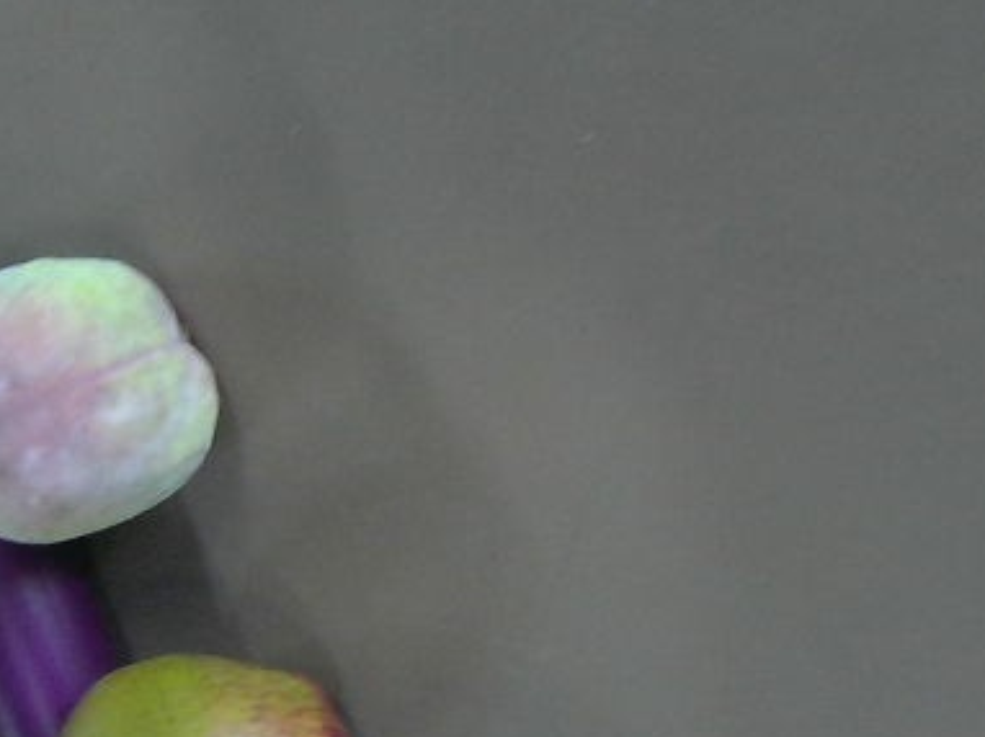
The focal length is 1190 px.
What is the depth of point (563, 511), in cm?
34.3
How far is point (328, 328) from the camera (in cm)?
35.4
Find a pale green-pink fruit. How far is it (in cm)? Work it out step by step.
Position in the image: (52, 385)
Endpoints: (12, 269), (99, 529)
Size in pixels = √((99 - 12)² + (529 - 269)²) = 274 px
Real size ≈ 7.3 cm
Depth = focal length · real size / size in pixels = 1190 · 7.3 / 274 = 31.7 cm
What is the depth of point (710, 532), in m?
0.333
